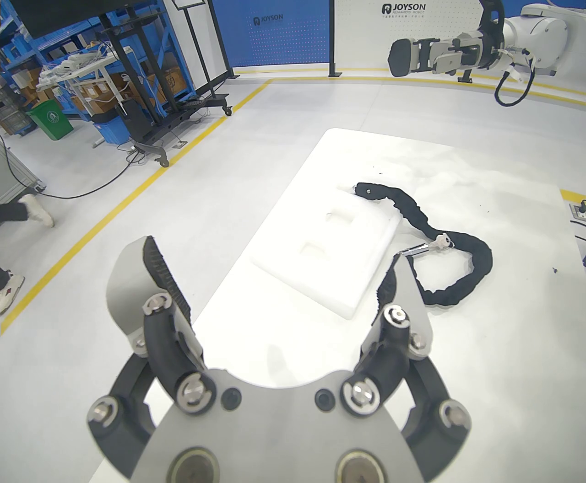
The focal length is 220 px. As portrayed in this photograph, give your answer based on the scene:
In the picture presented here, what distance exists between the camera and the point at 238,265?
0.407 m

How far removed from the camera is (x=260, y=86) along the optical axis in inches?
109.55

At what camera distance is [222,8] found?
8.347 feet

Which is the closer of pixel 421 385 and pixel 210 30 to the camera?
pixel 421 385

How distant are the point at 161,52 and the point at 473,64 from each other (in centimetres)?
302.2

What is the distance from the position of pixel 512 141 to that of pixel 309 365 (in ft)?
7.436

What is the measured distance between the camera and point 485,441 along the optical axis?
22.6cm

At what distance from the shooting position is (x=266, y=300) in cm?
36.0

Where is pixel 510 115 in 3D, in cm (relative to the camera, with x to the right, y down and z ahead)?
(197.3, -112.4, 168.7)

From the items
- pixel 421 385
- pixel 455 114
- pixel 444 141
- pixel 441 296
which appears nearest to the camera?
pixel 421 385

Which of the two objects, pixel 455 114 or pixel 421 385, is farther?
pixel 455 114

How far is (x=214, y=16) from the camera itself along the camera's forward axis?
2651 mm

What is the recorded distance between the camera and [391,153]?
0.572 m

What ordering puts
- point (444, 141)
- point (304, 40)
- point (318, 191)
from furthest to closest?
1. point (304, 40)
2. point (444, 141)
3. point (318, 191)

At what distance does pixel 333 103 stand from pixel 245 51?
173.0 centimetres

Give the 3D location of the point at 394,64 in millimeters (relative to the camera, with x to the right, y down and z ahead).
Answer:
(190, -302, 345)

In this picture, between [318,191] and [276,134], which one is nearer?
[318,191]

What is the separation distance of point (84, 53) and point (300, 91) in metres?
2.112

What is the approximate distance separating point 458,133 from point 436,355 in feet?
6.682

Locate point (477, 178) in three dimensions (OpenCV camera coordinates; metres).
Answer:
(0.465, -0.159, 0.489)

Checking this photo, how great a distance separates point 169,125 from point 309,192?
7.158 ft

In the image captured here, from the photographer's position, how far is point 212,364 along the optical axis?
31.1 centimetres

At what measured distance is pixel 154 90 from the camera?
2.241 meters
